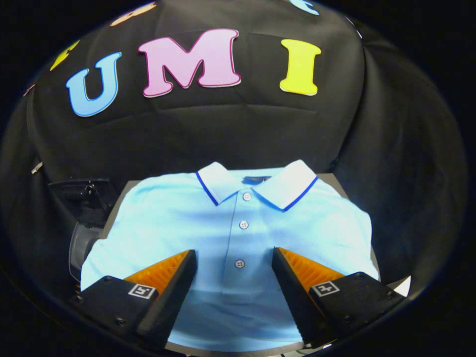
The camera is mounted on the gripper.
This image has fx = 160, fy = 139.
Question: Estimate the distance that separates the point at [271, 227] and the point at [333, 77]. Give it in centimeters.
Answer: Just about 74 cm.

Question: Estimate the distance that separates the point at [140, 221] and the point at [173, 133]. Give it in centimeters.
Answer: Just about 53 cm.

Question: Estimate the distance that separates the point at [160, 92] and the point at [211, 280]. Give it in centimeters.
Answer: Just about 65 cm.

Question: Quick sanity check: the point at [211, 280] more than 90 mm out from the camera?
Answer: Yes.

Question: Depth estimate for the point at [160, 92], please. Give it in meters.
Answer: 0.47 m or so.

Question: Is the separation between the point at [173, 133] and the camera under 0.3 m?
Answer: No.

